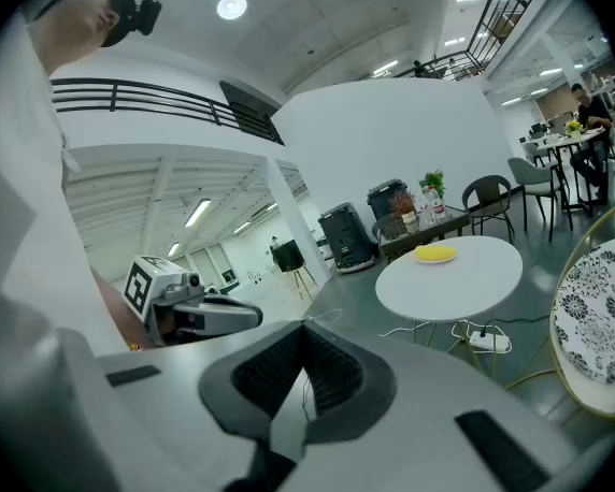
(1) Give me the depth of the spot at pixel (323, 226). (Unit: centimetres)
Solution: Estimated at 273.6 centimetres.
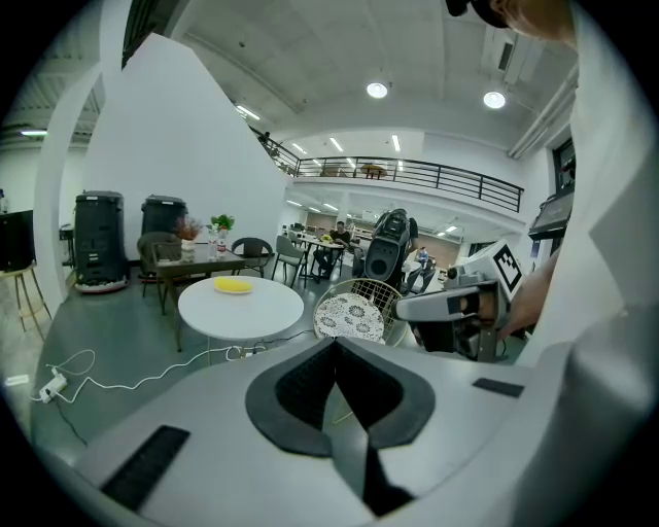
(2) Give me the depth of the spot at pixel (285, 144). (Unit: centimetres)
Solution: Estimated at 524.2 centimetres.
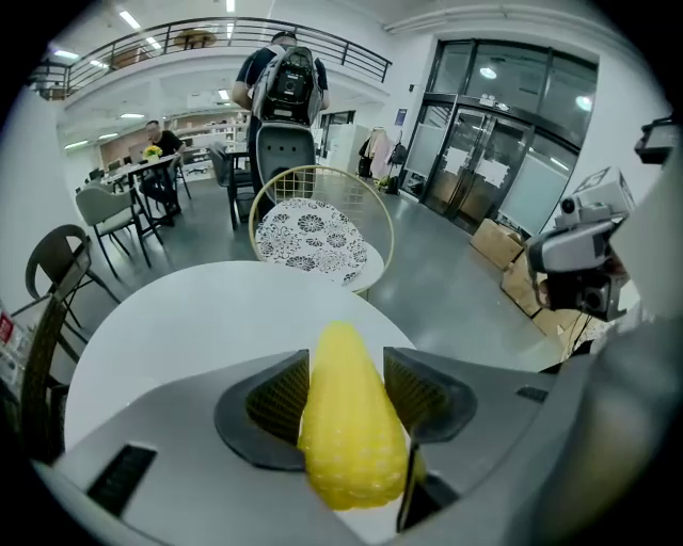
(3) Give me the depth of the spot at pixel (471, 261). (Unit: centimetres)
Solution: Estimated at 217.0 centimetres.
